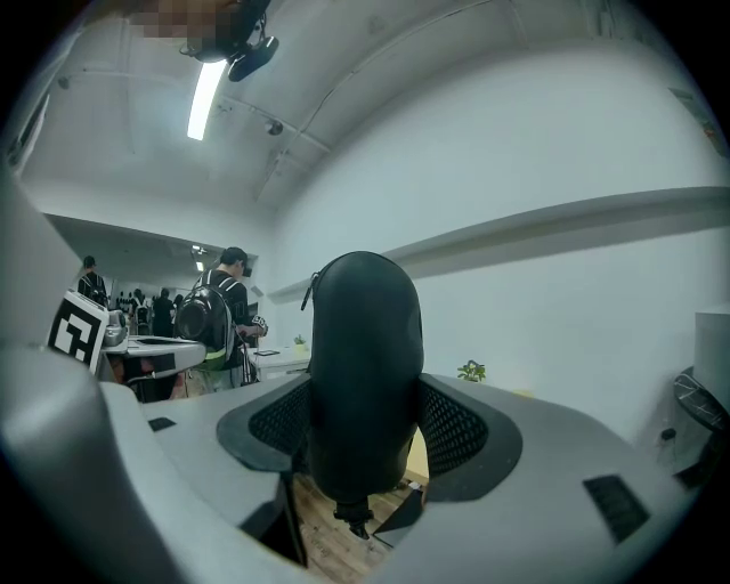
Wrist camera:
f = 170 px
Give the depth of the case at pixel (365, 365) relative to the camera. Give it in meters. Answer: 0.10 meters
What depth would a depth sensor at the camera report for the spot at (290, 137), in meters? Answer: 1.57 meters
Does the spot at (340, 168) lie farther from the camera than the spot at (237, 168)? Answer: nope
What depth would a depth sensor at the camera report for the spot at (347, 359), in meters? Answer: 0.10 meters
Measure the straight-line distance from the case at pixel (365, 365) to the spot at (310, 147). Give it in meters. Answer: 2.56 meters
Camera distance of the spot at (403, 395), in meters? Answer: 0.10 meters
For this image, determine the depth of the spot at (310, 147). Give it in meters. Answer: 1.75 meters
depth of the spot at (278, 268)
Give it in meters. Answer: 2.27 meters
